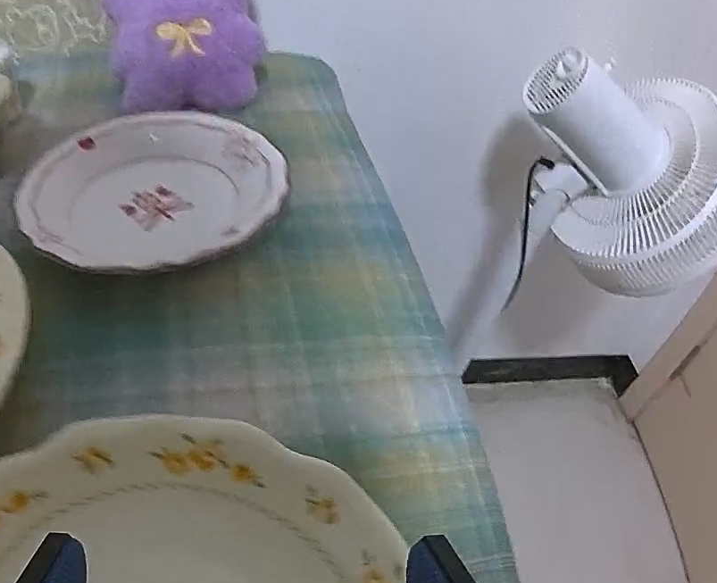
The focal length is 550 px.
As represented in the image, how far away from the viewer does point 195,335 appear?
283mm

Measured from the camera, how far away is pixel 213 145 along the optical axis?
38.1cm

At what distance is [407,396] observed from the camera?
11.03 inches

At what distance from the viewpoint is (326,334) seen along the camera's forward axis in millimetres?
300

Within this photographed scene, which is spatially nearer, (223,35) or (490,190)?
(223,35)

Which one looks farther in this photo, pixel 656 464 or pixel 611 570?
pixel 656 464

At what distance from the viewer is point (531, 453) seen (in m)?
1.12

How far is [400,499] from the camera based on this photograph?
238 millimetres

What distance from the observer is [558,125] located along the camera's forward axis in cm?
52.8

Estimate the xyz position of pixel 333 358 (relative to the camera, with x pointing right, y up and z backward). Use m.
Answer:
(-0.013, -0.035, -0.289)

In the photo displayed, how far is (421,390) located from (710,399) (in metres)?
1.03

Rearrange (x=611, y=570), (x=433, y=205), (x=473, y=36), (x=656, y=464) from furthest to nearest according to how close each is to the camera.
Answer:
(x=656, y=464) → (x=611, y=570) → (x=433, y=205) → (x=473, y=36)

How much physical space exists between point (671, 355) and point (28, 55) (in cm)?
129.1

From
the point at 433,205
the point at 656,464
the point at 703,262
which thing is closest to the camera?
the point at 703,262

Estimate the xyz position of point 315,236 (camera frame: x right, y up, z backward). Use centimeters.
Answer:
(-2.7, 3.6, -35.7)

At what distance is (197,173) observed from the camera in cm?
37.5

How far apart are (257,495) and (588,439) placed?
3.810 feet

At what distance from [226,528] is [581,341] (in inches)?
44.39

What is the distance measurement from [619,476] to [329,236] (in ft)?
3.56

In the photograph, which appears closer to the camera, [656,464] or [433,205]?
[433,205]

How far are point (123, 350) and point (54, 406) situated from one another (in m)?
0.05

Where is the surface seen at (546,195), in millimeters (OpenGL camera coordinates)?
(218, 117, -608)

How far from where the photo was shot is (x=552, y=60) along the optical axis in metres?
0.55
